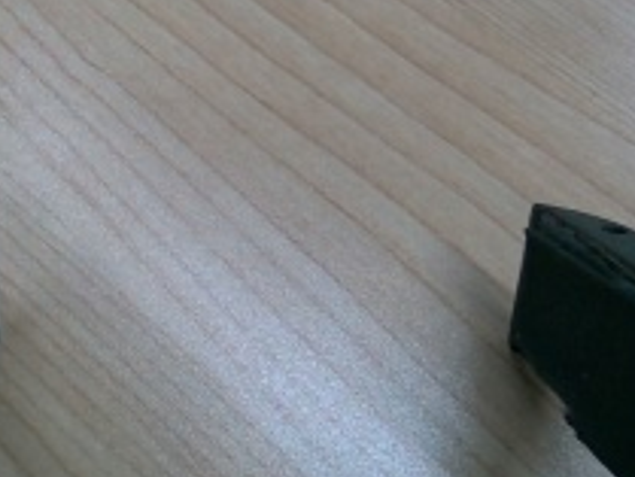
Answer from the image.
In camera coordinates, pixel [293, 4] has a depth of 5.3 inches.
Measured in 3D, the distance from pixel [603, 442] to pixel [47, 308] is 3.0 inches.
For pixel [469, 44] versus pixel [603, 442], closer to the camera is pixel [603, 442].
